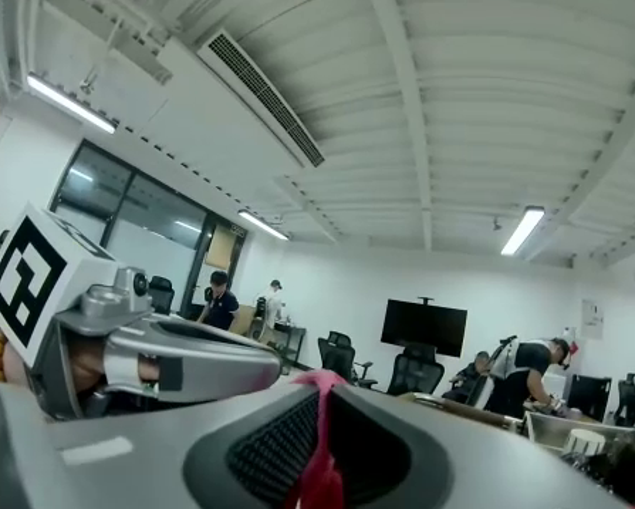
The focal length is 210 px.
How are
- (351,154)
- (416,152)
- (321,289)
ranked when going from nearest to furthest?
(416,152) → (351,154) → (321,289)

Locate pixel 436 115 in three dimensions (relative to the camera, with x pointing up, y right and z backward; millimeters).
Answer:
(1401, 1165, -1760)

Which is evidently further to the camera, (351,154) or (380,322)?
(380,322)

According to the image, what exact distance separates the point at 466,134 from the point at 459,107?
0.327 m

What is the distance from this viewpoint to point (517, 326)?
2.507 meters

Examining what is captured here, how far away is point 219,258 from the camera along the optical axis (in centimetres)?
445.4

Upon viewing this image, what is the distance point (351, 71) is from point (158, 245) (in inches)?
162.05

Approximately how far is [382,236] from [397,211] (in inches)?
37.61

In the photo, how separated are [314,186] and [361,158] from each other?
1.073 m

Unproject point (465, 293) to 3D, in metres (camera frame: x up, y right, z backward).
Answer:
(-0.640, 2.512, -3.132)

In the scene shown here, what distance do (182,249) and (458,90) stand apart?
4870mm

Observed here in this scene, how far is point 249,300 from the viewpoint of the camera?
14.661 feet

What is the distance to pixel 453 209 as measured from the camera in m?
2.830

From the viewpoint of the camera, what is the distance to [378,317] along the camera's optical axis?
142.27 inches

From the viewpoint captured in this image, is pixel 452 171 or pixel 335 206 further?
pixel 335 206

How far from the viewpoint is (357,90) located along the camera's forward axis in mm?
1841

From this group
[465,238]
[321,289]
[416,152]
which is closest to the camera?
[416,152]

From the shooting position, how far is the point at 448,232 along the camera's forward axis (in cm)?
335.0

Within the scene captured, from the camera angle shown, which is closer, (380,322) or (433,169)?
(433,169)

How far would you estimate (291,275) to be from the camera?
462.9 centimetres

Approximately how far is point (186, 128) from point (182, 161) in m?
0.866

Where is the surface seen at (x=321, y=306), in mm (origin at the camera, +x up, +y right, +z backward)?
(-1017, 79, -4109)

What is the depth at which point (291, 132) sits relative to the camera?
2234 millimetres
